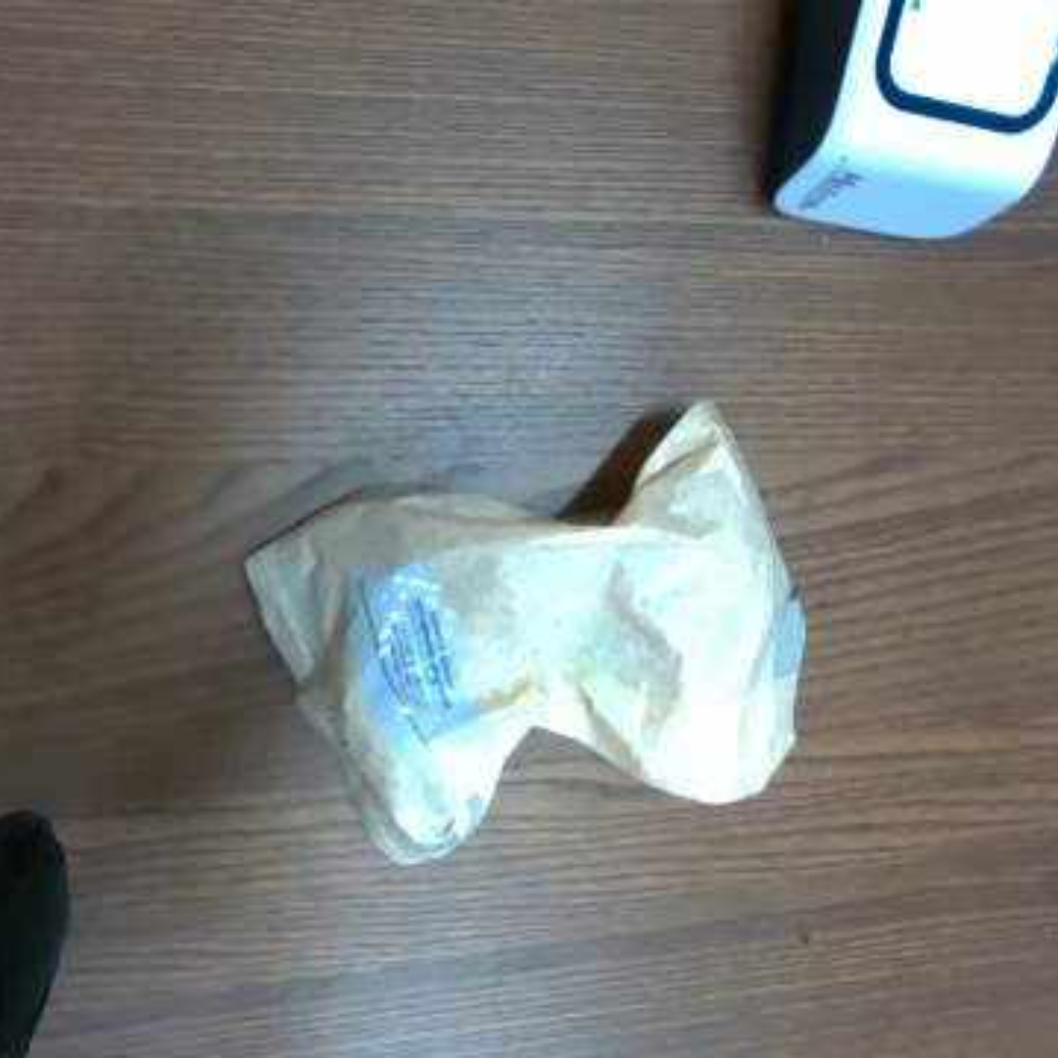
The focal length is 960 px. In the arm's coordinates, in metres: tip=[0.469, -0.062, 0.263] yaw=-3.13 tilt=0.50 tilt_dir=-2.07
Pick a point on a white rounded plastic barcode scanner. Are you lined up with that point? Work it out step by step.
White rounded plastic barcode scanner: at (924, 77)
Spot straight below the gripper: (372, 614)
Gap right in the image: about 0.181 m
Gap up in the image: about 0.184 m
Image right, in the arm's axes = (cos(yaw), sin(yaw)) = (cos(-3.13), sin(-3.13)) = (-1.000, -0.012)
Image up, in the arm's axes = (-sin(yaw), cos(yaw)) = (0.012, -1.000)
Move = gap right * image right + gap up * image up = 0.181 * (-1.000, -0.012) + 0.184 * (0.012, -1.000) = (-0.179, -0.186) m
Target = tip + move = (0.469, -0.062) + (-0.179, -0.186) = (0.290, -0.248) m
Length of the move = sqrt((-0.179)^2 + (-0.186)^2) = 0.258 m
Lined up (within 0.02 m)? 0.258 >= 0.02, so no
